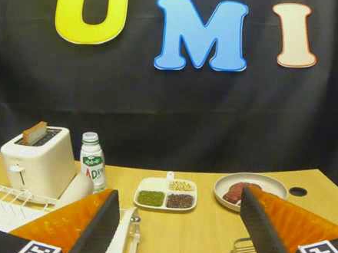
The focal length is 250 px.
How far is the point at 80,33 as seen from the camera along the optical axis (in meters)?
0.82

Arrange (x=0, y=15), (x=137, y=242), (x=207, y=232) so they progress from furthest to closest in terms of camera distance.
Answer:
(x=0, y=15) > (x=207, y=232) > (x=137, y=242)

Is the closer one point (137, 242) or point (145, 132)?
point (137, 242)

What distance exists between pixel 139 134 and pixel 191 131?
7.23 inches

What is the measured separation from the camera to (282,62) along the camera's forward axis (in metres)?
0.85

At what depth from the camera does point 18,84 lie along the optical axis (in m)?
0.83

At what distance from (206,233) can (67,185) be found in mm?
365

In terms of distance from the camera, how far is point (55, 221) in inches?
4.17

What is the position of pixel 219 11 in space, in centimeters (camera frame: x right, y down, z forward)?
(18.0, -47.8, 81.0)

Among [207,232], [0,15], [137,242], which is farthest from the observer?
[0,15]

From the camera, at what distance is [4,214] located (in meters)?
0.42

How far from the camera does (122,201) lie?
568mm

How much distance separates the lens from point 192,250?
41.5 centimetres

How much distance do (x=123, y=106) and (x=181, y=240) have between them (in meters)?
0.57

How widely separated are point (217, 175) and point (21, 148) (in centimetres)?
53.4

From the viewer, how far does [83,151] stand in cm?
52.0

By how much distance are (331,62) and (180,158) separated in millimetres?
735

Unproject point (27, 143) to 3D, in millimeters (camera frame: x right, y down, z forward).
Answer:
(-319, 54, 506)

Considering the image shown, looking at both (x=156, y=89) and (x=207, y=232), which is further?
(x=156, y=89)

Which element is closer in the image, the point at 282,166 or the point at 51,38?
the point at 51,38

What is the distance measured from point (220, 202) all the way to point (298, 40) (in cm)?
74.6

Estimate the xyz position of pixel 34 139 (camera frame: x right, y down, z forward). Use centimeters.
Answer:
(-31.9, 4.6, 53.8)

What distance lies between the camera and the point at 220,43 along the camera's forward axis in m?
0.84
